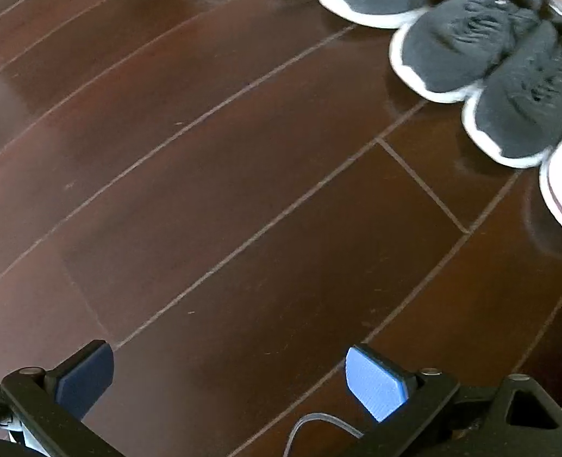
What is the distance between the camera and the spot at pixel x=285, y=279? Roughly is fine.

31 centimetres

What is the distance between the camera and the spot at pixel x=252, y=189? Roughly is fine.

33 centimetres

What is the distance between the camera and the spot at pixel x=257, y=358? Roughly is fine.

28 centimetres

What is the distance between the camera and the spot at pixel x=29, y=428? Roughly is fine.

6 centimetres

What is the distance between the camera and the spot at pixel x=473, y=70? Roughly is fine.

35 centimetres

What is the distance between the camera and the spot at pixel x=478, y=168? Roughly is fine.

36 centimetres

